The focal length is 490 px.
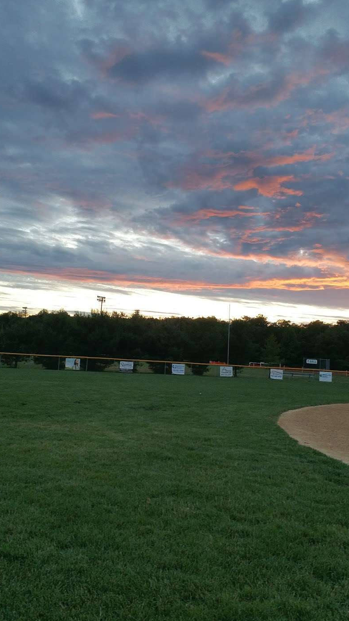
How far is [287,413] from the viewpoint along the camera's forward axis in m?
15.0

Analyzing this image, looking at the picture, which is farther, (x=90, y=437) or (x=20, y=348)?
(x=20, y=348)

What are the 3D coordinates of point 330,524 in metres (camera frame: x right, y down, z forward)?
(1.52, 2.08, 4.75)

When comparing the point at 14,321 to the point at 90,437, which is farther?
the point at 14,321

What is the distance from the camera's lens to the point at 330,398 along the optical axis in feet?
73.0

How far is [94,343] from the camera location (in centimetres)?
4267

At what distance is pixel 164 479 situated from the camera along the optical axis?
6085 mm

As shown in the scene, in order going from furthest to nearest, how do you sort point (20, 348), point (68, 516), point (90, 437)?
point (20, 348) > point (90, 437) > point (68, 516)

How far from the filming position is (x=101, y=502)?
5.09 meters

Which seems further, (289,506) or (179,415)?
(179,415)

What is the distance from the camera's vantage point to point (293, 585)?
3432mm

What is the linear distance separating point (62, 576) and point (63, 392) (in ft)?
45.3

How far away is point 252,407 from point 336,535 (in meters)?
11.0

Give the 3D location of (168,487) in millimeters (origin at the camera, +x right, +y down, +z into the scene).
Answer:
(-69, 2088, 5731)

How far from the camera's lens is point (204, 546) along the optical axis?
4.01m

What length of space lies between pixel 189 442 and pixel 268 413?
5945 millimetres

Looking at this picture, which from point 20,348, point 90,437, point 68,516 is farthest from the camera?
point 20,348

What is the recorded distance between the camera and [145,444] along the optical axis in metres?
8.27

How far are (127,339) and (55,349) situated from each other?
6728 mm

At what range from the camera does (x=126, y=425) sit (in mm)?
10360

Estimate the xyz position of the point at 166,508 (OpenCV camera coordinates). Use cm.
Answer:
(-8, 202, 494)

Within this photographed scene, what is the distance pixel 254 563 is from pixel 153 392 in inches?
602

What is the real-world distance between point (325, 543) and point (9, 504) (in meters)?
3.05
